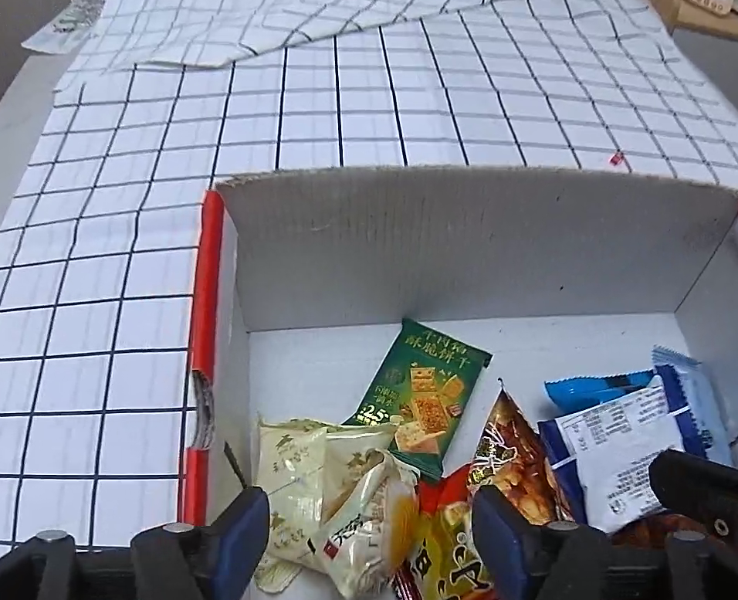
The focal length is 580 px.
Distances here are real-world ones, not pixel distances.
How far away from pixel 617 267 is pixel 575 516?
0.147 metres

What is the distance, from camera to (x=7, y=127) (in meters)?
0.457

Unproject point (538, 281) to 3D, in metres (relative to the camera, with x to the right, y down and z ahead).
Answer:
(0.094, -0.011, 0.312)

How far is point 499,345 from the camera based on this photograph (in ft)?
1.066

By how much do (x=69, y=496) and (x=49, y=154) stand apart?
0.302 metres

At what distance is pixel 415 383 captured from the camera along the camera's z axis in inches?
11.30

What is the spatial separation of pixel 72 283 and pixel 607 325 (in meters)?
0.341

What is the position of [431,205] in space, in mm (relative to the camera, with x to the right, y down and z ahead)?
(29, -44, 265)

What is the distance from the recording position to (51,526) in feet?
0.809

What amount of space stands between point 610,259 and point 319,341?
169 mm

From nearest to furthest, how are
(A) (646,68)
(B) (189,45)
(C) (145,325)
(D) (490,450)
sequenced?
(D) (490,450)
(C) (145,325)
(B) (189,45)
(A) (646,68)

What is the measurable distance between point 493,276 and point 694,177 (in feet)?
0.903

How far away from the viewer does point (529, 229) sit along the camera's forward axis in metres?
0.281

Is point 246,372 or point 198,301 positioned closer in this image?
point 198,301

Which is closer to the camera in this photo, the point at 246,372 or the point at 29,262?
the point at 246,372

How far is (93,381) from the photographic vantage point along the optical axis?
0.300 metres

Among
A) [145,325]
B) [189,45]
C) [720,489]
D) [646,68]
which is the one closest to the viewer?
[720,489]

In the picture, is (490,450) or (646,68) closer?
(490,450)

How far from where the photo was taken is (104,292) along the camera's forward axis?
1.113 ft

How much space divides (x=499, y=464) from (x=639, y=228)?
0.155 metres

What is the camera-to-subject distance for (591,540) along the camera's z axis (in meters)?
0.091

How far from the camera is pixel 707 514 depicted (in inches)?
5.19

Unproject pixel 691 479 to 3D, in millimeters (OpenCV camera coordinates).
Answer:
(95, 50, 145)
